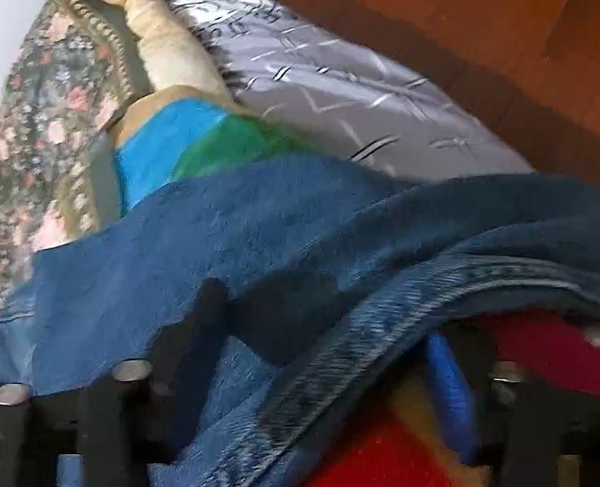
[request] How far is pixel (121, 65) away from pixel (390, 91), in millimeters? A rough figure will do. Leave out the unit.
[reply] 371
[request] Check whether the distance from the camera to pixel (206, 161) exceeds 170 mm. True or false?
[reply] true
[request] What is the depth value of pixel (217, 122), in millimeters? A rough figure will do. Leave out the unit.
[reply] 232
